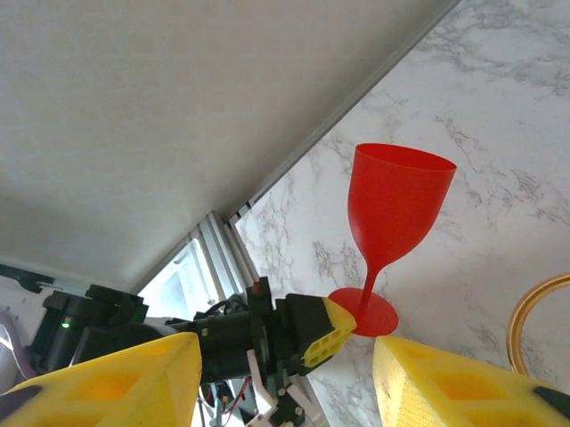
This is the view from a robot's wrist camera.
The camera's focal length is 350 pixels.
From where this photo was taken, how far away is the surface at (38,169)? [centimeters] 54 cm.
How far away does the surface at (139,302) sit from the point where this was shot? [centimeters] 33 cm.
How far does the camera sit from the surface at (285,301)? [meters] 0.34 m.
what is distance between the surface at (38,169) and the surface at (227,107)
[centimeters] 31 cm.
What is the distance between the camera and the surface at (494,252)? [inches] 16 in.
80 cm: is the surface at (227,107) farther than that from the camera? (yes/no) No.
